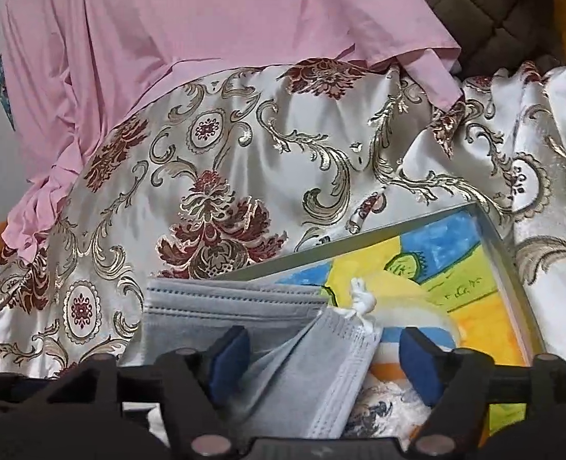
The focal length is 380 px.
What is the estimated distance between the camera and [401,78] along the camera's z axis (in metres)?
0.49

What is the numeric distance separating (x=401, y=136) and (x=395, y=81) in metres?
0.09

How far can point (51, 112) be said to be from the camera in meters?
0.93

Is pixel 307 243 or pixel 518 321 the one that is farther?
pixel 307 243

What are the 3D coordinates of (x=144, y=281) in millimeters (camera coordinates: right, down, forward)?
(-174, 63, 456)

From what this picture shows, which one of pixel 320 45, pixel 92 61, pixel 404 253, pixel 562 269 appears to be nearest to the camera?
pixel 562 269

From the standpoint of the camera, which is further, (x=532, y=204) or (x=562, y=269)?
(x=532, y=204)

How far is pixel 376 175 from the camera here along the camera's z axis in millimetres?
431

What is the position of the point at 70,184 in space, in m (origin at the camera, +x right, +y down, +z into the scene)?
(-0.504, -0.110, 0.800)

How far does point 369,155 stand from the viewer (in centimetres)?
43.1

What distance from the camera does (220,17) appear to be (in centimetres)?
77.6

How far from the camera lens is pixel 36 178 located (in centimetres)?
97.2

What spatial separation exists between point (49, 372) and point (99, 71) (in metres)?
0.78

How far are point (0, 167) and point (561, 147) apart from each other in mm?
1535

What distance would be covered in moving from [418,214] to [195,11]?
0.74 meters

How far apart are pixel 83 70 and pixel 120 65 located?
107 mm

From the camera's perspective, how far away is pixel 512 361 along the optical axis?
185 millimetres

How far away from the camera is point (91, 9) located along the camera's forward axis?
31.79 inches

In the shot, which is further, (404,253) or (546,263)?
(404,253)

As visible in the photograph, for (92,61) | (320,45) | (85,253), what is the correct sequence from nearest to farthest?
(85,253) < (320,45) < (92,61)

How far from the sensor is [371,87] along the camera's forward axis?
470mm

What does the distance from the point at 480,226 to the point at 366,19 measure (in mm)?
375

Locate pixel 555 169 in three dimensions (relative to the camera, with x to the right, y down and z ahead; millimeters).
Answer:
(201, -48, 229)
